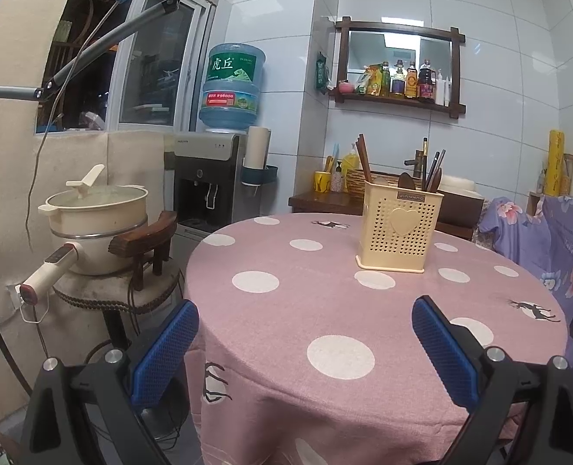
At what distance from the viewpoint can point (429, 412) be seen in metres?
0.168

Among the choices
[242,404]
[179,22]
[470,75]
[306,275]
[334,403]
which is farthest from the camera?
[470,75]

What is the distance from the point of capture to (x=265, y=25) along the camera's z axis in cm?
104.9

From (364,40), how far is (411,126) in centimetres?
60.8

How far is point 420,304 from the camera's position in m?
0.100

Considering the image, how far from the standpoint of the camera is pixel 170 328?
8.8 centimetres

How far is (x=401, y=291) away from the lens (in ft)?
1.277

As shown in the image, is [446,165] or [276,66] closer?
[276,66]

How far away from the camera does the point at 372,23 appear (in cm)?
113.4

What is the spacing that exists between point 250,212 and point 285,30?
925 mm

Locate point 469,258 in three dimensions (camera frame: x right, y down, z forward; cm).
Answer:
(45.4, 7.0, 55.1)

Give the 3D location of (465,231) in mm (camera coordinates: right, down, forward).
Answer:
(698, 0, 875)

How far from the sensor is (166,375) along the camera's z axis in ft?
0.256

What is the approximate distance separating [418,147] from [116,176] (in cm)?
146.2

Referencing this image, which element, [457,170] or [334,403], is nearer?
[334,403]

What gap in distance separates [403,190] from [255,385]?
0.371 m

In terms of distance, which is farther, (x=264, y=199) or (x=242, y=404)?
(x=264, y=199)

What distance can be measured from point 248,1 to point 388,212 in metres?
1.435

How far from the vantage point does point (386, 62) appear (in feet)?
3.853

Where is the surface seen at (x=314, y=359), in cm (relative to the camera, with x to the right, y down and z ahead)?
(2.7, 12.8, 24.4)

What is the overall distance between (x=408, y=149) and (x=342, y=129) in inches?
15.66

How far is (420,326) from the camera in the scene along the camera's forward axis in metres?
0.098

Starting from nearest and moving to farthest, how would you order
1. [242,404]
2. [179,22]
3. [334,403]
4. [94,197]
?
[334,403] → [242,404] → [94,197] → [179,22]
